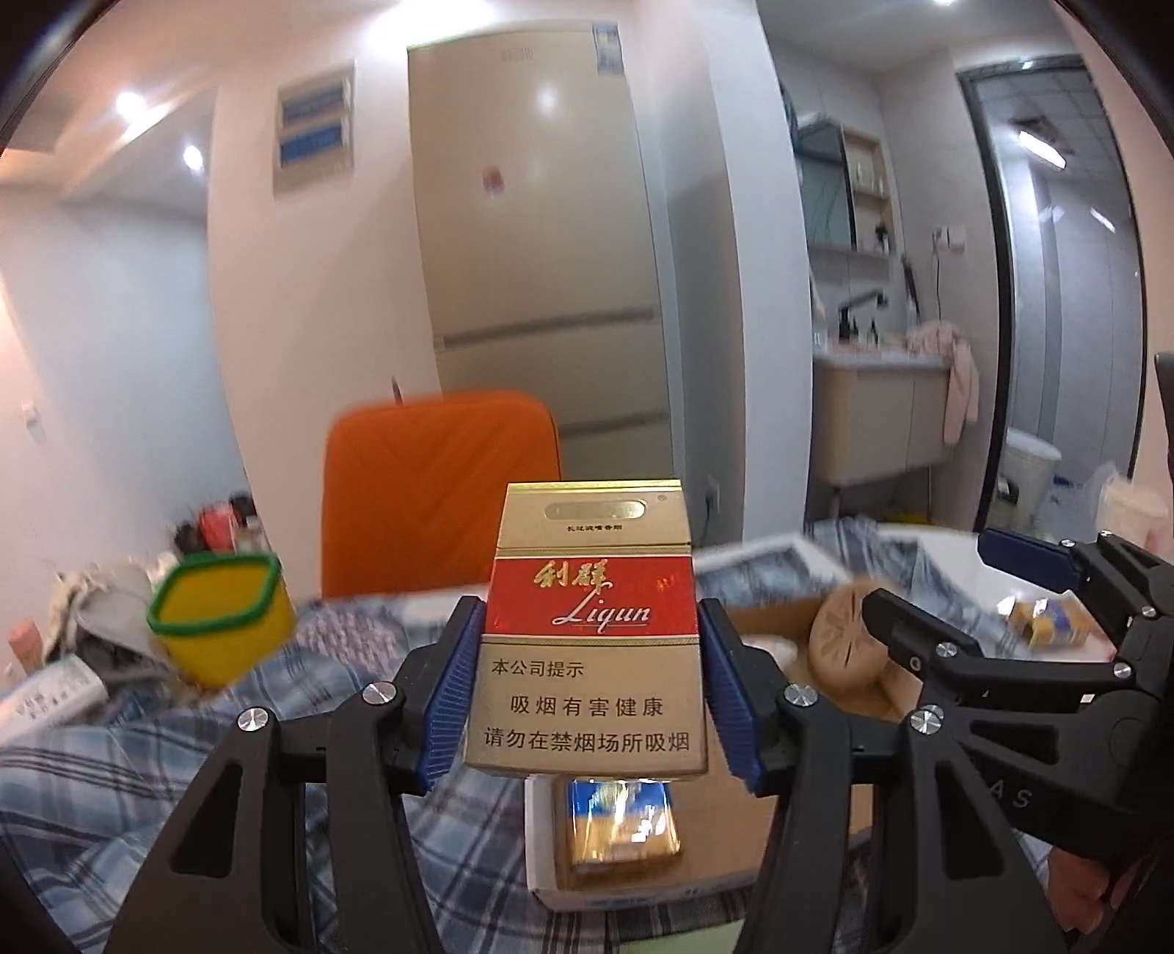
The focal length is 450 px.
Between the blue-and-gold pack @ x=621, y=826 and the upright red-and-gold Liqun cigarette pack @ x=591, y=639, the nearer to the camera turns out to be the upright red-and-gold Liqun cigarette pack.
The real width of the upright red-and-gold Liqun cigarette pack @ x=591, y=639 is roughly 53 mm.
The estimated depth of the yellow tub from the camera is 253 mm.
